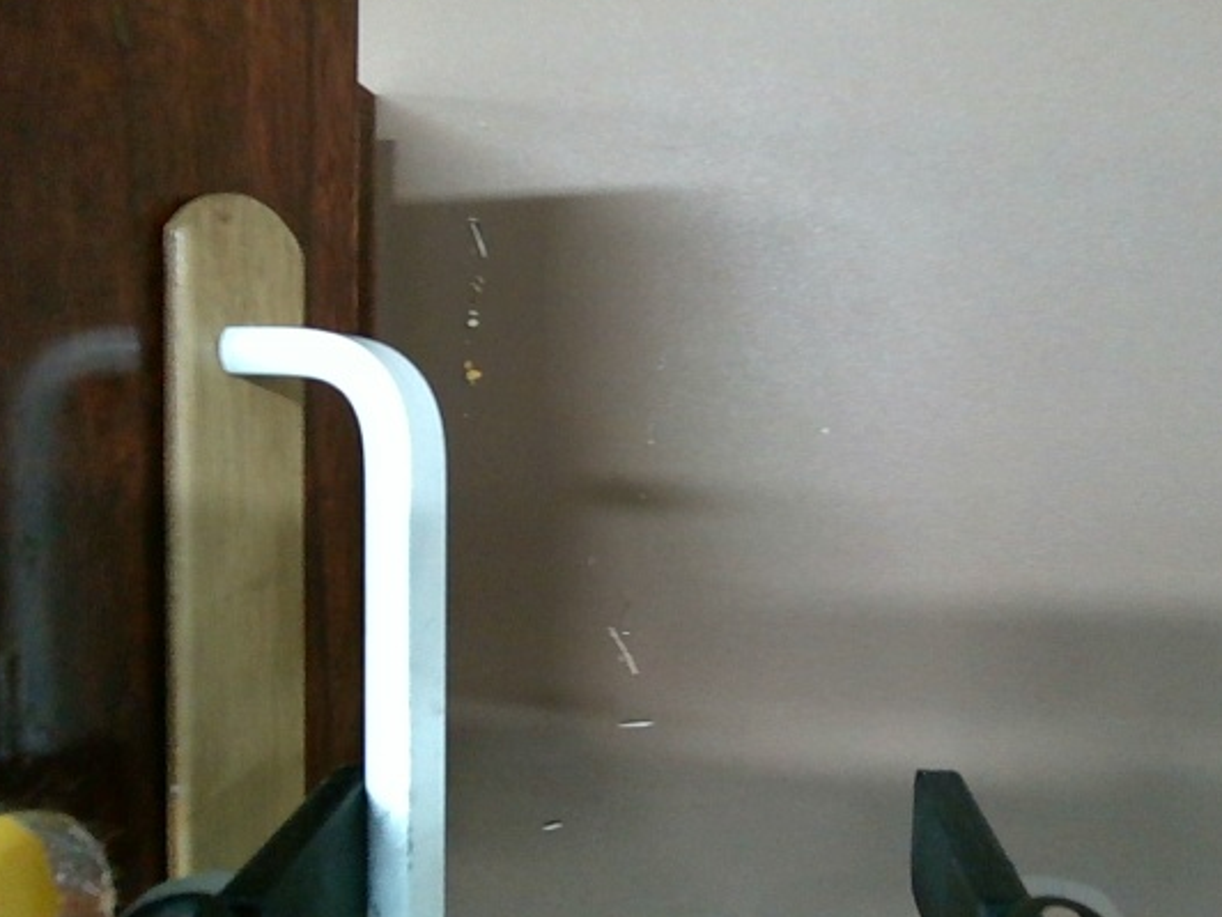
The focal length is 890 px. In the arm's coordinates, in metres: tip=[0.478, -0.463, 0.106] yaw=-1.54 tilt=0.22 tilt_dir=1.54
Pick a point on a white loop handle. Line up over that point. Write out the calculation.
White loop handle: pixel (400, 651)
Going straight down, the gripper lands at: (757, 626)
Offset right in the image: about -0.030 m
Offset up in the image: about 0.035 m, ignoring height (the point only appears below the landing spot because of the viewpoint)
Image right, in the arm's axes = (cos(yaw), sin(yaw)) = (cos(-1.54), sin(-1.54)) = (0.031, -1.000)
Image up, in the arm's axes = (-sin(yaw), cos(yaw)) = (1.000, 0.031)
Move = offset right * image right + offset up * image up = -0.030 * (0.031, -1.000) + 0.035 * (1.000, 0.031) = (0.034, 0.031) m
New position = tip + move = (0.478, -0.463) + (0.034, 0.031) = (0.512, -0.432) m
Length of the move = sqrt(0.034^2 + 0.031^2) = 0.046 m
Lined up before moving (within 0.02 m)? 0.046 >= 0.02, so no
